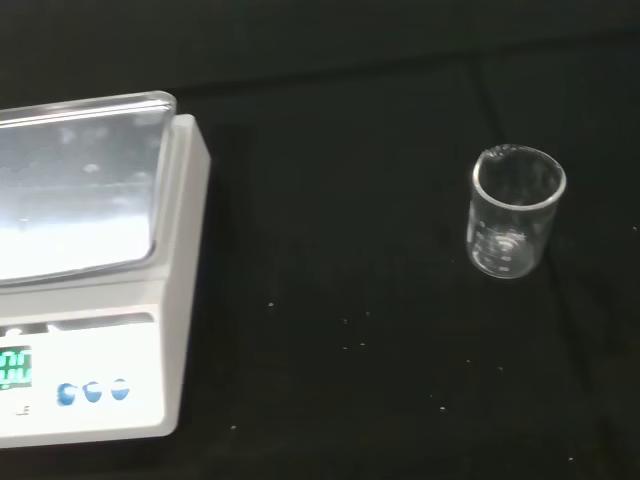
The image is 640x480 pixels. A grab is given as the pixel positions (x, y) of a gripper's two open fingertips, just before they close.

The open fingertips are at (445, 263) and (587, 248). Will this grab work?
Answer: No

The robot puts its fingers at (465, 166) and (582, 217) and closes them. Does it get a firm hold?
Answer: Yes

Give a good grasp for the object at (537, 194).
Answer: [[452, 193], [574, 213]]

